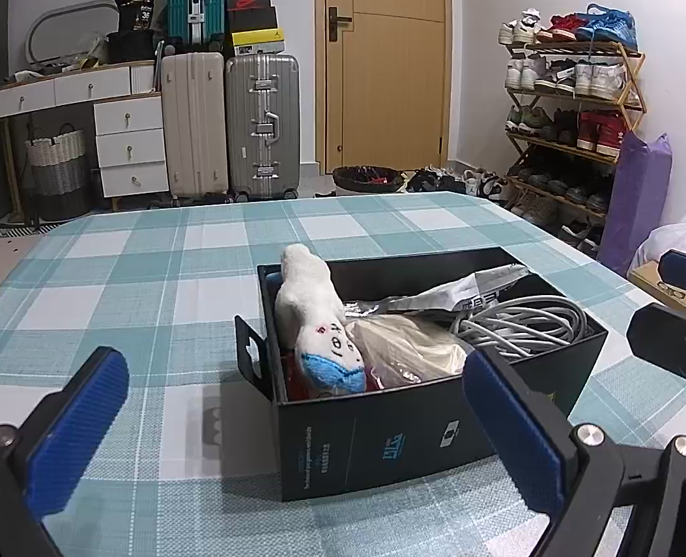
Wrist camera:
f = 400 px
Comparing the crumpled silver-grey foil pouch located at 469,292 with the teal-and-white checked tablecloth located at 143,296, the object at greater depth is the teal-and-white checked tablecloth.
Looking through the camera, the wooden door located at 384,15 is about 2.08m away.
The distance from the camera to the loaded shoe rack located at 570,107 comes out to 1.45m.
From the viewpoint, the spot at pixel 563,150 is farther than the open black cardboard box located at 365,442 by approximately 1.26m.
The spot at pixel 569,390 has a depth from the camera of 0.20m.
